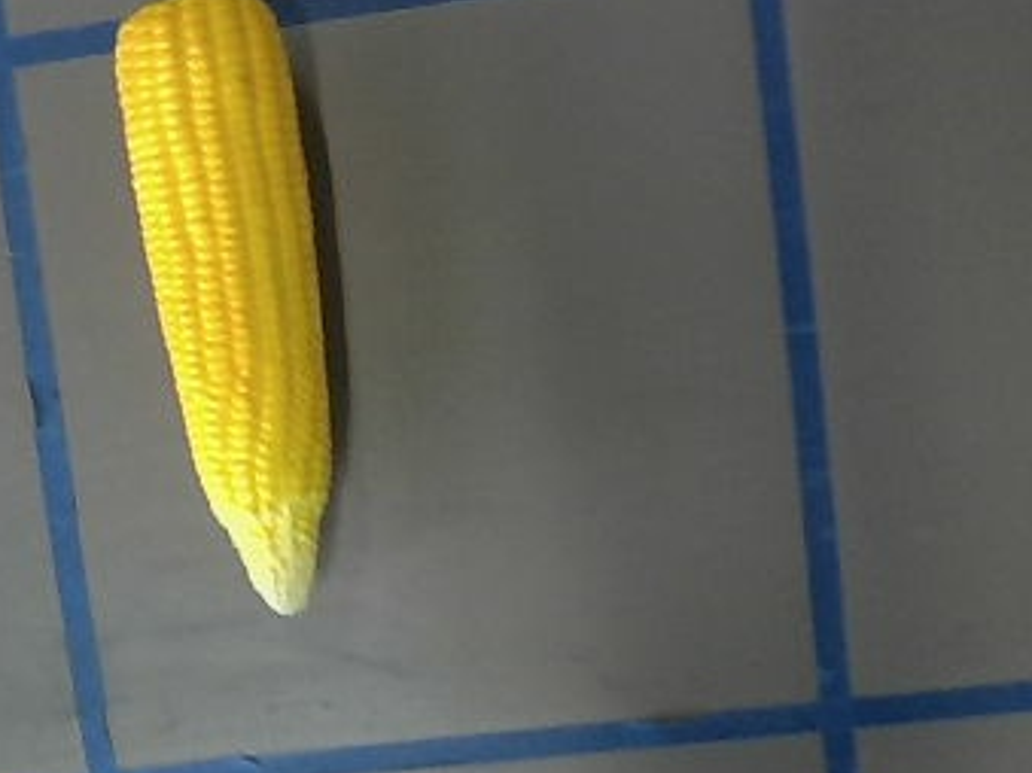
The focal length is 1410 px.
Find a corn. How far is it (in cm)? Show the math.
Pixel: (202, 59)
Opposite edges: (159, 315), (319, 290)
Size in the image = sqrt((319 - 159)**2 + (315 - 290)**2) = 162 px
Actual size ~ 4.8 cm
Distance from the camera = focal length * actual size / size in the image = 1410 * 4.8 / 162 = 41.8 cm
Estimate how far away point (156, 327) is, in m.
0.46
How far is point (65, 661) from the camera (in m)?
0.47
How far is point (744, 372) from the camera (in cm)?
43.9
